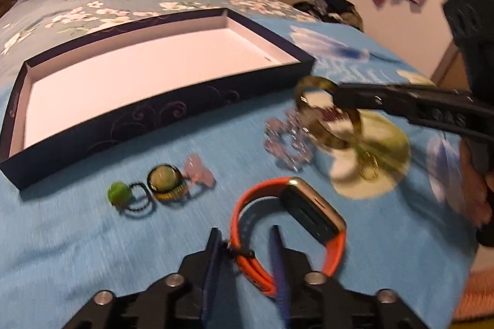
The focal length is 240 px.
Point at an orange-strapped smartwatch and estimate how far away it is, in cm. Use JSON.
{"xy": [301, 200], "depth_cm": 13.3}
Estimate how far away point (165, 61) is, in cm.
23.2
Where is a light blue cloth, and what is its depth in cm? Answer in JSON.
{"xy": [44, 226], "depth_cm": 11.0}
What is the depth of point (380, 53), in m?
0.375
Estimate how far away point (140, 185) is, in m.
0.137
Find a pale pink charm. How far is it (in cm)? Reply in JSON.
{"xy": [195, 170], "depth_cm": 14.5}
